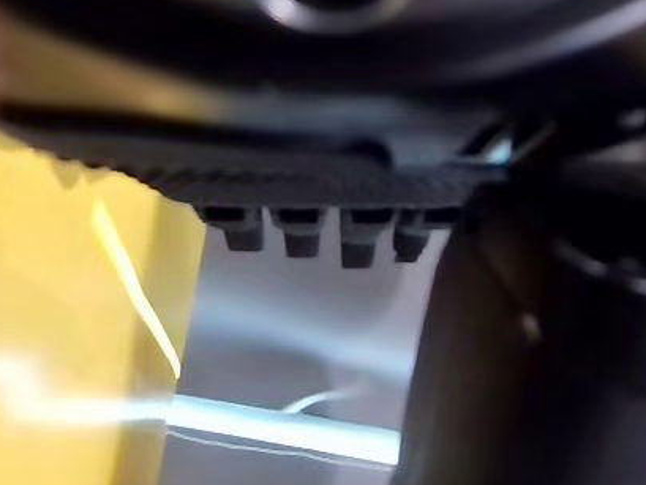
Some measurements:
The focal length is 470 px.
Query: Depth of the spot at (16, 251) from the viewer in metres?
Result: 0.186
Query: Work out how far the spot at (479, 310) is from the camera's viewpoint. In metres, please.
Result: 0.053
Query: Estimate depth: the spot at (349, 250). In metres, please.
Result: 0.127
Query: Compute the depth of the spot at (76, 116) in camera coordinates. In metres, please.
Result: 0.052
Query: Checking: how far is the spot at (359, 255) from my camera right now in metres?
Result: 0.132
